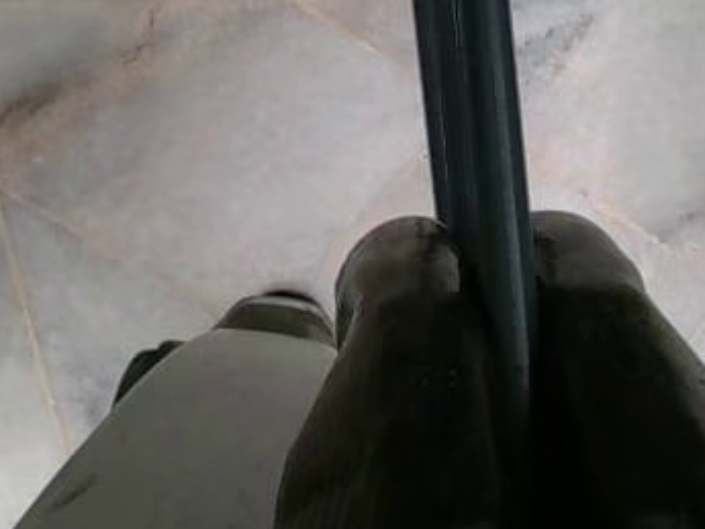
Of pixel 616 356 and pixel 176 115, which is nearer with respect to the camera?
pixel 616 356

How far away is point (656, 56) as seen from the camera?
24.94 inches

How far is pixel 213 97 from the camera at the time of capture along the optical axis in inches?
24.14

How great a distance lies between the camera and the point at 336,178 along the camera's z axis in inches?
24.54

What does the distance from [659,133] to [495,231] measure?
2.033 ft

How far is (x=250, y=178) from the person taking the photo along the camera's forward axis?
2.035 feet

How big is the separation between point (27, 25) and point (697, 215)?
53.5cm

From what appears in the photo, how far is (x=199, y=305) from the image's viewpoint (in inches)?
24.69

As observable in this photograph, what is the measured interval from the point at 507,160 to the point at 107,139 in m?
0.581

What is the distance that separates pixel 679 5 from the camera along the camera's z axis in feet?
2.068

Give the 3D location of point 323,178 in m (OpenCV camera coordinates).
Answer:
(-0.022, -0.066, 0.623)

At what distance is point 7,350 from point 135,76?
22.6cm

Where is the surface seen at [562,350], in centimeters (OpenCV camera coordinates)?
(1.7, 0.7, 6.6)

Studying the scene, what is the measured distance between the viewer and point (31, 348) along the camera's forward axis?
0.617 metres

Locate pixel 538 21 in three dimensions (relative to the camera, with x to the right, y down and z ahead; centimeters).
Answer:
(14.3, -18.8, 62.4)

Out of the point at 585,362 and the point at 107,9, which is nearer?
the point at 585,362

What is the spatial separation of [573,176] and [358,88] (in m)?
0.180

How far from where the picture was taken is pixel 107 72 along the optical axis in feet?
1.993

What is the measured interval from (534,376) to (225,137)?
57.0 centimetres

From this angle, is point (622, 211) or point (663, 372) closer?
point (663, 372)

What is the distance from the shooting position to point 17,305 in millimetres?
617
